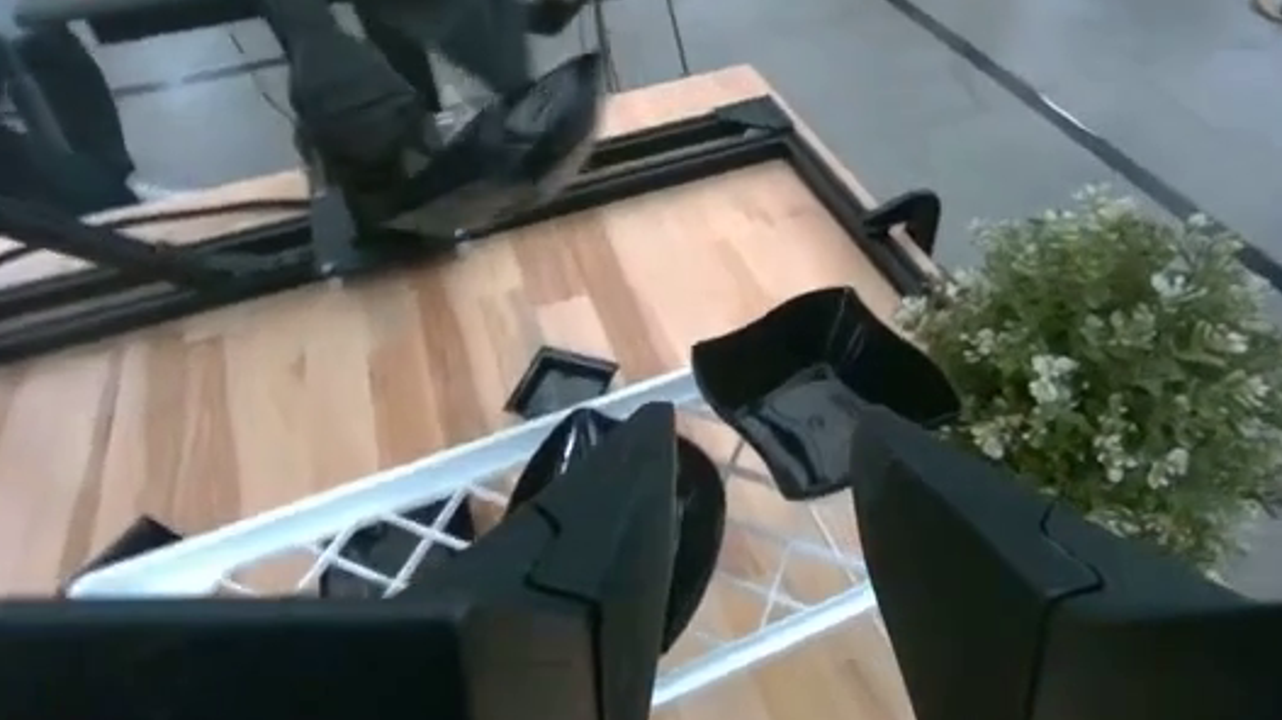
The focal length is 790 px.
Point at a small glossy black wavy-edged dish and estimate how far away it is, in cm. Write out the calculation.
Position in the image: (816, 361)
Endpoints: (742, 434), (894, 334)
Size in the image = √((894 - 742)² + (434 - 334)²) = 182 px
Physical size ≈ 8.0 cm
Depth = focal length × physical size / size in the image = 790 × 8.0 / 182 = 34.7 cm
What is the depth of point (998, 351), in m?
0.361
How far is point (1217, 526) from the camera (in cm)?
32.6
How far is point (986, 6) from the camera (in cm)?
283.1
